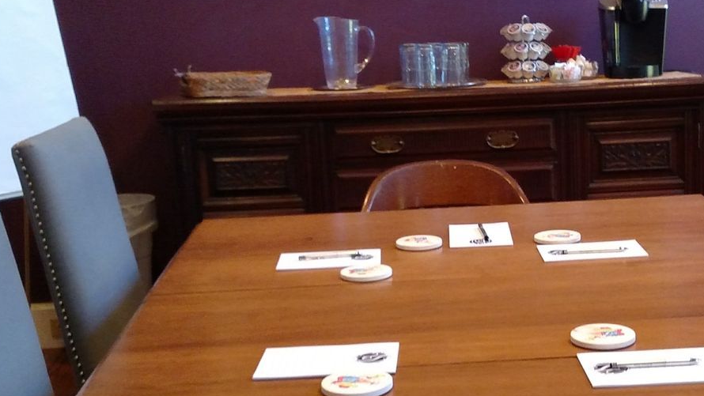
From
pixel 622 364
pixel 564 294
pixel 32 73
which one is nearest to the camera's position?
pixel 622 364

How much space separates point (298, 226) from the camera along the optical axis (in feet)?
7.86

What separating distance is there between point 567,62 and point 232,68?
122cm

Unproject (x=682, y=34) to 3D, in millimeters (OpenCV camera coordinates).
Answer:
(1225, -609, 3968)

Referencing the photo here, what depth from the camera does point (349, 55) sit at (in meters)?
3.73

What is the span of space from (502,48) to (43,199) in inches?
92.3

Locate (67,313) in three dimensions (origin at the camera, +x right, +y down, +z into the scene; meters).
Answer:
(-0.50, 0.21, 1.99)

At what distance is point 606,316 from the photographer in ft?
5.27

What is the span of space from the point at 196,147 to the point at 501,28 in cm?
119

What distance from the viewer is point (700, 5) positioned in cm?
395

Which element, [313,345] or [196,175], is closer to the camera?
[313,345]

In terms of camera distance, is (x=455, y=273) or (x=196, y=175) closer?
(x=455, y=273)

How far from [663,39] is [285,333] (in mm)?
2417

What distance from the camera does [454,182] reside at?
2688 millimetres

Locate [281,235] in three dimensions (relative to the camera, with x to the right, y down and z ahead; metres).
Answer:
(-0.15, 0.08, 2.33)

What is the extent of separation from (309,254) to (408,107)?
4.79 ft

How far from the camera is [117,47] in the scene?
4.05 metres

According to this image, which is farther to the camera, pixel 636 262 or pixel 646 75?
pixel 646 75

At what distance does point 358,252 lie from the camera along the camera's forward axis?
2106mm

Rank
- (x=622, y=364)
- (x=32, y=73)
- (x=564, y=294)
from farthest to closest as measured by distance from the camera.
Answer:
(x=32, y=73), (x=564, y=294), (x=622, y=364)

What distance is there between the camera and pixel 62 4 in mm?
4039

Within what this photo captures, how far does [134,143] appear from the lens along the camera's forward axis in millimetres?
4111

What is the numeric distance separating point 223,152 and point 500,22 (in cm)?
115
